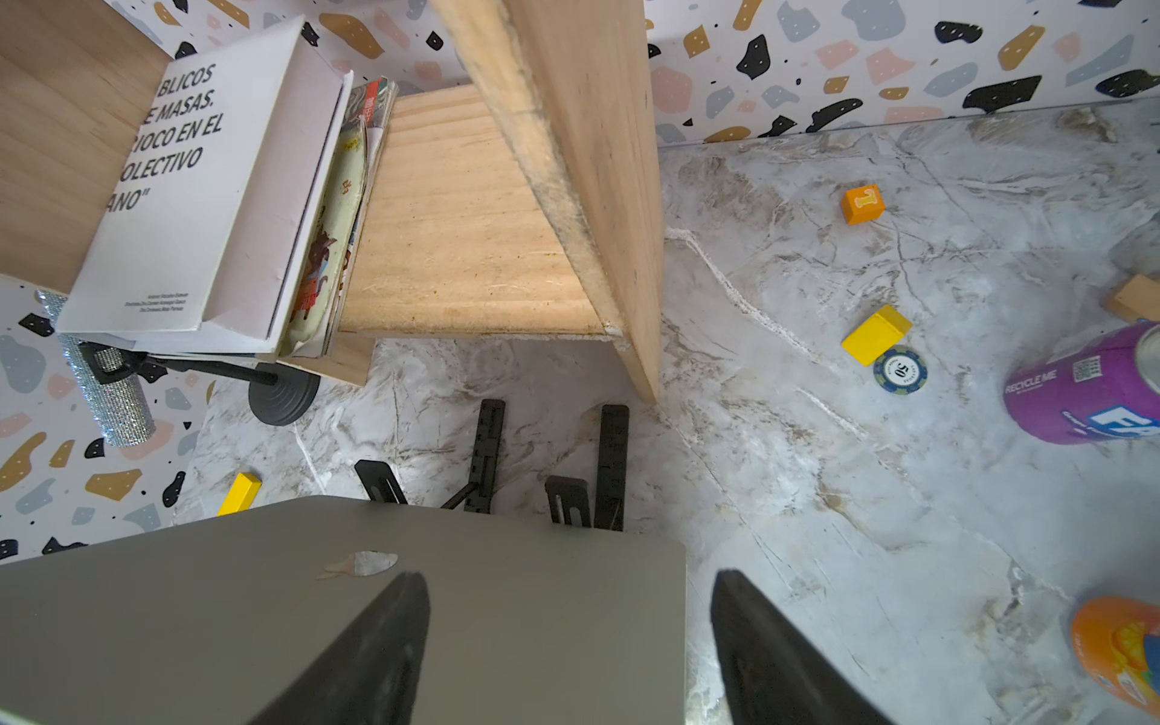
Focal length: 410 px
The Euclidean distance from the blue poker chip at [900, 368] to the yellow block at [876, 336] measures 3.6 centimeters.
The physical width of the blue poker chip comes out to 4.3 centimeters.
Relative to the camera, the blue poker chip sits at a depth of 37.6 centimeters.
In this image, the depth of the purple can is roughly 29.9 centimeters.
